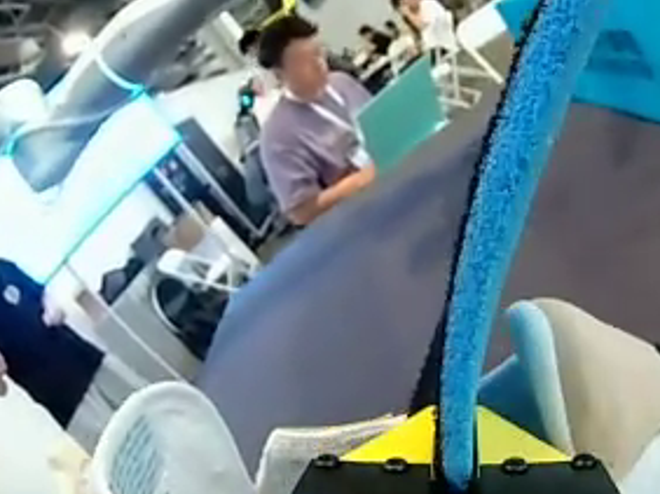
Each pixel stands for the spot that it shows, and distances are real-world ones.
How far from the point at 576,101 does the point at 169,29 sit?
0.507 metres

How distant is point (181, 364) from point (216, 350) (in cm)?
285.5

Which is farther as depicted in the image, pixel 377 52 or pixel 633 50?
pixel 377 52

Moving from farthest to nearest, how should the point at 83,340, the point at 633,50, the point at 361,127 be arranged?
the point at 83,340
the point at 361,127
the point at 633,50

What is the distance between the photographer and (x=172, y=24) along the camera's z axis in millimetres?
563

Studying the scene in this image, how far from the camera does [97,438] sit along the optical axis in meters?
1.767

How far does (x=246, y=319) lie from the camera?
76.8 centimetres

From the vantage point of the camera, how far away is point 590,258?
28.3 centimetres

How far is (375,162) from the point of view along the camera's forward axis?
1.348m

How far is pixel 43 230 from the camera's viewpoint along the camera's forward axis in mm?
2113

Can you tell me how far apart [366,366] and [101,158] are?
2.134m

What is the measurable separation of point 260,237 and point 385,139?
3.786 metres

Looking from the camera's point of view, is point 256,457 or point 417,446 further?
point 256,457

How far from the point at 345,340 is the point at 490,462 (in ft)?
1.226

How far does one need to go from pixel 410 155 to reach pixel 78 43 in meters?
6.882

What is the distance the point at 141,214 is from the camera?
4080mm

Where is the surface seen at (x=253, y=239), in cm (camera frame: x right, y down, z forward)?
(-77.1, -6.6, 493.7)

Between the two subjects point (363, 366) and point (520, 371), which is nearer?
point (520, 371)

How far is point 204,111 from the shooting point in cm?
532.0

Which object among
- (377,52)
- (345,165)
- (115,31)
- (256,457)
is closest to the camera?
(256,457)

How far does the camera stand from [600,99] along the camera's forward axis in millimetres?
416

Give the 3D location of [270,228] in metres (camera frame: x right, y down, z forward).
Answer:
(-0.626, -0.189, 5.121)

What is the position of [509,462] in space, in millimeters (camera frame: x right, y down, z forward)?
(31, 41, 81)
